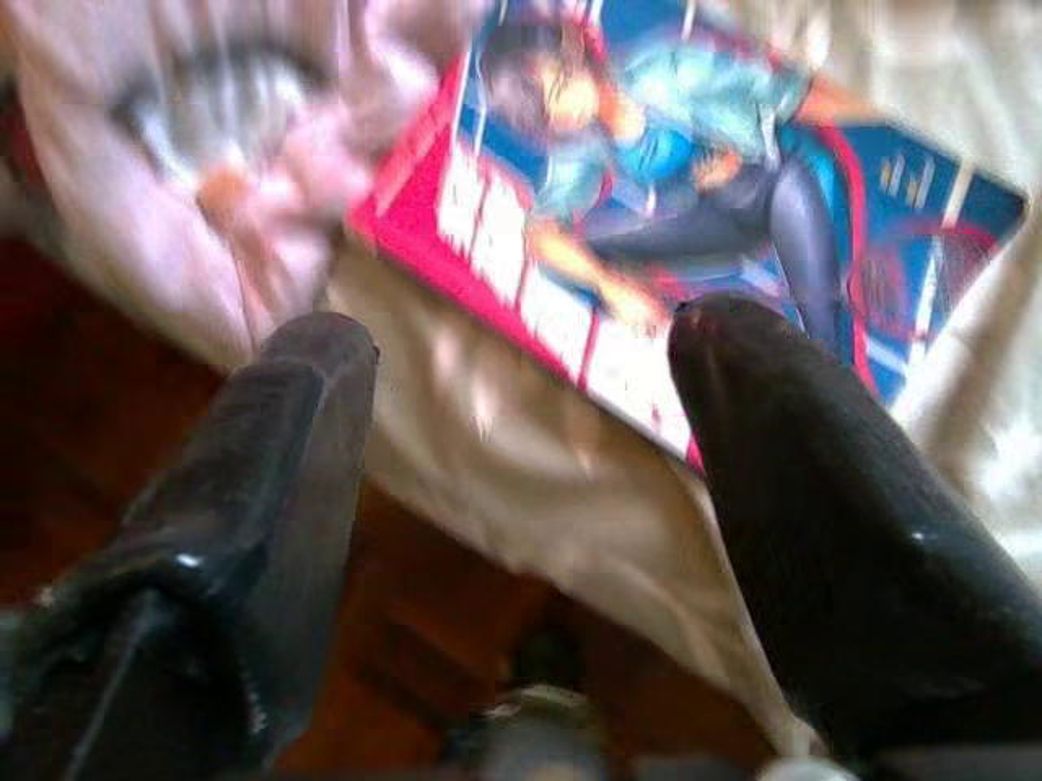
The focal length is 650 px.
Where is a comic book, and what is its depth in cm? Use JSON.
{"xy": [616, 161], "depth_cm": 28.3}
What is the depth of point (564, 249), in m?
0.280
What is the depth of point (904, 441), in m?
0.061
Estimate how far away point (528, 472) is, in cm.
30.8
